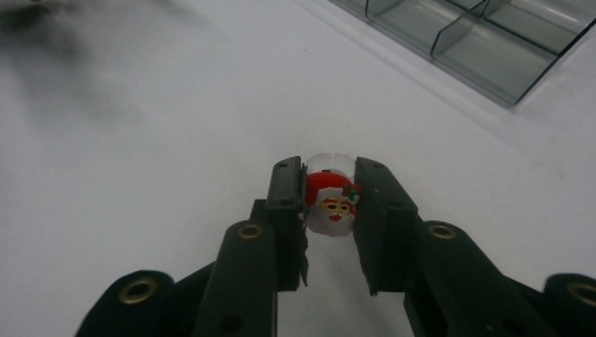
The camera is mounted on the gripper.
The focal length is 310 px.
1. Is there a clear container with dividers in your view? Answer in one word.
Yes
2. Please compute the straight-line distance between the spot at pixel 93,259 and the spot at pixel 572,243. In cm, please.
22.9 cm
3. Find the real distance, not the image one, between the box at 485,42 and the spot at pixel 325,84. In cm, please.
12.2 cm
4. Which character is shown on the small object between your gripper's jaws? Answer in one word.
Santa
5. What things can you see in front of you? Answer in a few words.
Small Santa figure, clear divided tray, white surface, black gripper
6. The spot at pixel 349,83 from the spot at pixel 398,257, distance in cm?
15.2 cm
